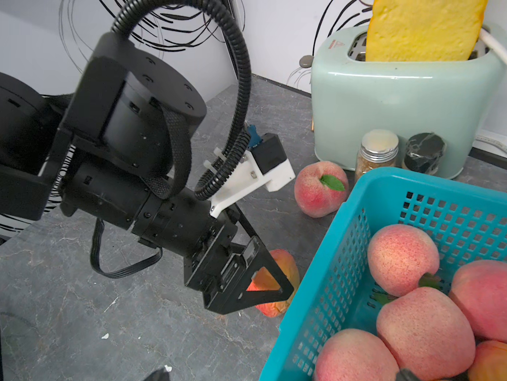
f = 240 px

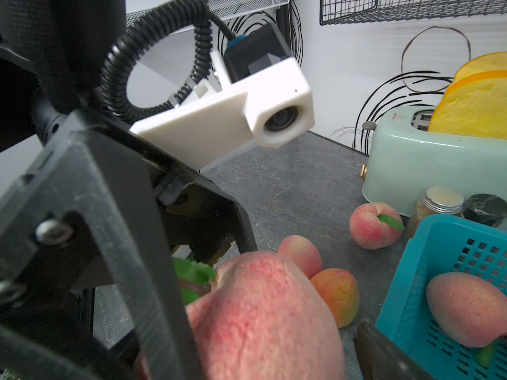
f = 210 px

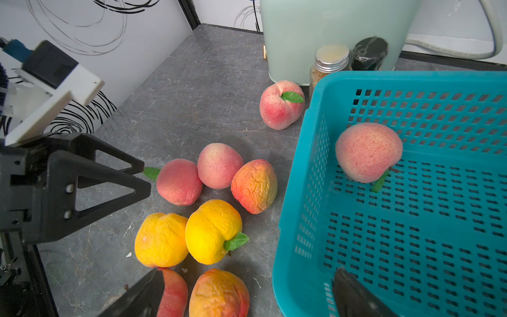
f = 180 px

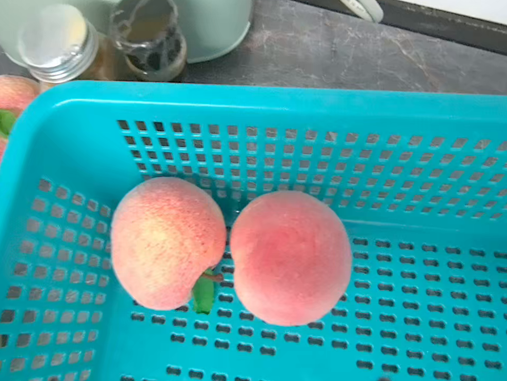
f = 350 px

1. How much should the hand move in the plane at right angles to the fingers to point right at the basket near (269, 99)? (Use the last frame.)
Translate 0.025 m to the right and 0.033 m up.
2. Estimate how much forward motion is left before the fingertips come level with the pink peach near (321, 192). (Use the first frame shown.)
Looks like 0.250 m.
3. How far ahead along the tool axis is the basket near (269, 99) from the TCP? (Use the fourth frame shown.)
0.110 m forward.
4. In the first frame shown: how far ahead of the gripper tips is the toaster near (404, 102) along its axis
The toaster near (404, 102): 0.257 m.
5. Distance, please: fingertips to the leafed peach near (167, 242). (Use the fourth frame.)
About 0.102 m.
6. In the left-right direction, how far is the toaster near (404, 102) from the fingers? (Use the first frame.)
Probably 0.145 m to the right.
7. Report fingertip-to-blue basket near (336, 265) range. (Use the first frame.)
0.158 m.
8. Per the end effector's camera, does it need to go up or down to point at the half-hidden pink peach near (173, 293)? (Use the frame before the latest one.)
Down, as the camera sees it.
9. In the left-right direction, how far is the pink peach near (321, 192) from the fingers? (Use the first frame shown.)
0.052 m to the right.
